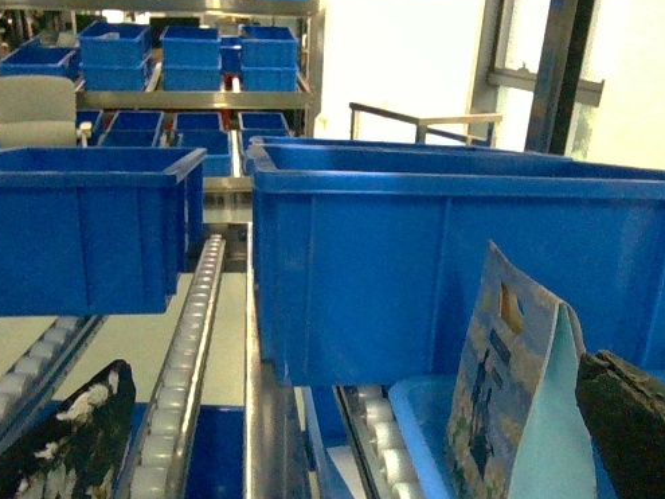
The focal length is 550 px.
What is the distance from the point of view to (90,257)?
23.93 inches

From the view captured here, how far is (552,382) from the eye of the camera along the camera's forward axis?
247 mm

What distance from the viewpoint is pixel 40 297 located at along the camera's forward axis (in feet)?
2.004

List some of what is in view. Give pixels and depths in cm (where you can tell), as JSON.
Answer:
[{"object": "shelves", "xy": [182, 100]}, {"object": "conveyor", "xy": [188, 365], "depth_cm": 53.0}, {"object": "bag", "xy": [519, 432], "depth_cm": 25.6}]

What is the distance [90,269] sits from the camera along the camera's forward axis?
612 mm

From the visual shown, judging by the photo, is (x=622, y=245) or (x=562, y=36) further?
(x=562, y=36)

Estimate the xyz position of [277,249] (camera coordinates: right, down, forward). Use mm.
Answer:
(-40, 0, 394)

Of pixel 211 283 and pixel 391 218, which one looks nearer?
pixel 391 218

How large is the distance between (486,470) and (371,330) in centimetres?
14.7

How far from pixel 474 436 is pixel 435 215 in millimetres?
156

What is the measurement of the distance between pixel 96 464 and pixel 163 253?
567mm

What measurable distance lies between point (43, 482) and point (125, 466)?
0.340 meters

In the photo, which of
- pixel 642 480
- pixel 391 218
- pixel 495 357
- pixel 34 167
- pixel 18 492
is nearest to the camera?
pixel 18 492

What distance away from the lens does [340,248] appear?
39.6 centimetres

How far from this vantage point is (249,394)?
42.2 cm

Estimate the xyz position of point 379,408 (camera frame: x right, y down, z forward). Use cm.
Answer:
(3.8, 13.0, 44.2)

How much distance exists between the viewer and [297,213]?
38.4 cm

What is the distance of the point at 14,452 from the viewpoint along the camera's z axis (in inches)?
2.86
